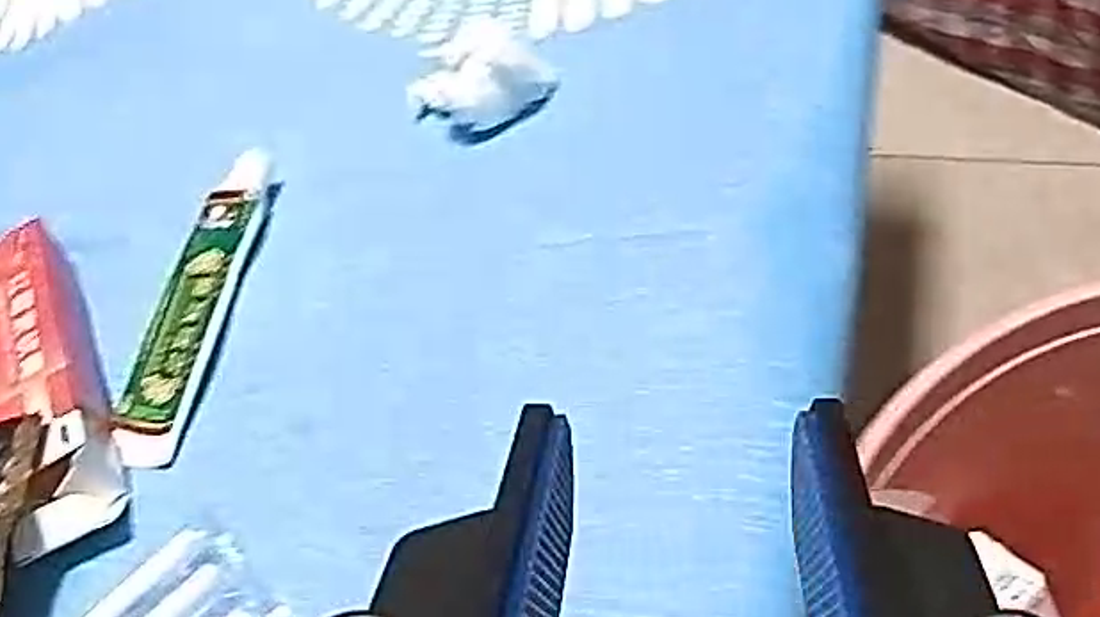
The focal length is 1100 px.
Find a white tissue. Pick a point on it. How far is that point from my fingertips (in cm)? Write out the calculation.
Where the fingertips would meet: at (688, 478), depth ≈ 12.9 cm
White tissue: at (486, 80), depth ≈ 33.9 cm
Forward = object depth − fingertip depth = 33.9 − 12.9 = 21.0 cm
Right of the fingertips ≈ -6.1 cm
Down from the fingertips ≈ -6.7 cm
Distance = √(forward² + right² + down²) = √(21.0² + (-6.1)² + (-6.7)²) = 22.9 cm
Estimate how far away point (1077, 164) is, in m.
0.733
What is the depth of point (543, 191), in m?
0.323
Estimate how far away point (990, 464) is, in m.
0.348
